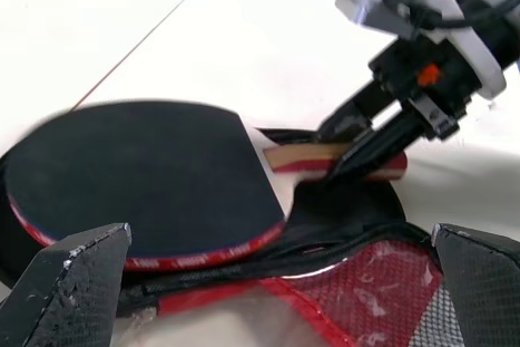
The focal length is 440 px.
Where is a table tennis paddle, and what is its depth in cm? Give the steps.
Position in the image: (146, 181)
Opposite edges: (4, 180), (292, 191)
Size in pixels = √((292 − 4)² + (191 − 180)²) = 288 px
Physical size ≈ 16.5 cm
Distance = focal length × physical size / size in pixels = 440 × 16.5 / 288 = 25.2 cm
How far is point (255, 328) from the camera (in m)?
0.235
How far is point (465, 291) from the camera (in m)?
0.086
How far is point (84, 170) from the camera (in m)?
0.254
